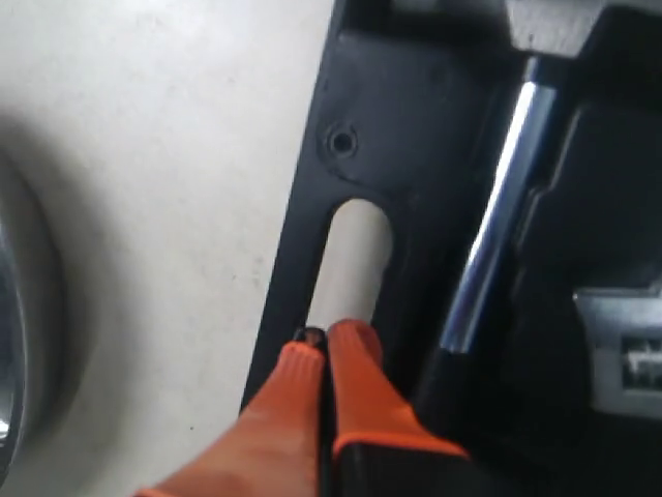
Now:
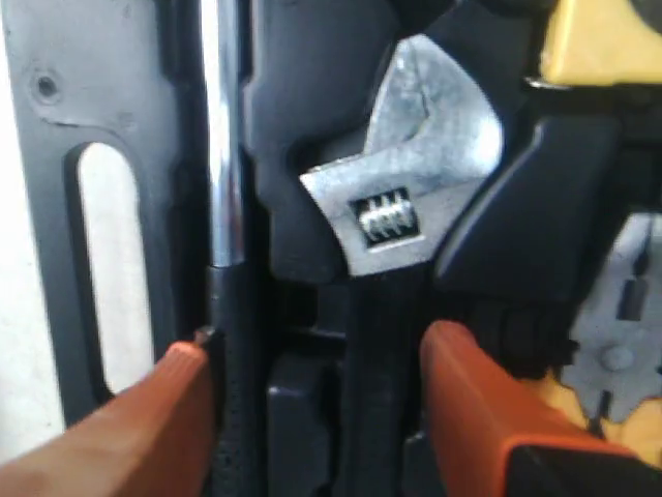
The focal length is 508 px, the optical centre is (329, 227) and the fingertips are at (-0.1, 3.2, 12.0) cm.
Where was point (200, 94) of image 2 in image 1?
[483, 185]
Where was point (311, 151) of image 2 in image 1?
[585, 273]
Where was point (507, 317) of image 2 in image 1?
out of view
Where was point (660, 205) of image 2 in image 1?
out of view
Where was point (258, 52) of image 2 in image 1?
[560, 165]
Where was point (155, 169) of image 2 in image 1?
[417, 240]
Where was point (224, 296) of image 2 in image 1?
[438, 379]
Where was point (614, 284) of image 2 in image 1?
out of view
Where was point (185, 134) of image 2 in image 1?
[458, 217]
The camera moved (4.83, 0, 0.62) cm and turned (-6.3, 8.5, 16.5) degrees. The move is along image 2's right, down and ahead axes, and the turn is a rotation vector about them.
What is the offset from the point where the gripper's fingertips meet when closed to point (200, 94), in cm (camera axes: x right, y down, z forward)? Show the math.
In image 1: (483, 185)
Lens distortion: small
With the camera's turn undone = (483, 185) rotated by (6.3, -8.5, -16.5) degrees = (381, 100)
Shift in x = 381 - 200 = 181 px
Pixels from centre = 381 - 329 = 52 px
Depth = (focal length * move right - pixels from centre * move ahead) / shift = (508 * 4.83 - 52 * 0.62) / 181 = (2453.64 - 32.24) / 181 = 2421.4 / 181 = 13.4 cm
Right of the camera = (x - centre x) * depth / focal length = (200 - 329) * 13.4 / 508 = -3.4 cm
Down from the camera = (y - centre y) * depth / focal length = (94 - 227) * 13.4 / 508 = -3.5 cm
Offset = (right, down, depth) - fingertips = (-3.4, -3.5, 13.4) - (-0.1, 3.2, 12.0) = (-3.3, -6.7, 1.4) cm
Between the fingers? no
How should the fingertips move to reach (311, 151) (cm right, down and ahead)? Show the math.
In image 1: (585, 273)
Lens distortion: small
With the camera's turn undone = (585, 273) rotated by (6.3, -8.5, -16.5) degrees = (493, 157)
Shift in x = 493 - 311 = 182 px
Pixels from centre = 493 - 329 = 164 px
Depth = (focal length * move right - pixels from centre * move ahead) / shift = (508 * 4.83 - 164 * 0.62) / 182 = (2453.64 - 101.68) / 182 = 2351.96 / 182 = 12.9 cm
Right of the camera = (x - centre x) * depth / focal length = (311 - 329) * 12.9 / 508 = -0.5 cm
Down from the camera = (y - centre y) * depth / focal length = (151 - 227) * 12.9 / 508 = -1.9 cm
Offset = (right, down, depth) - fingertips = (-0.5, -1.9, 12.9) - (-0.1, 3.2, 12.0) = (-0.4, -5.1, 0.9) cm
Between the fingers? no
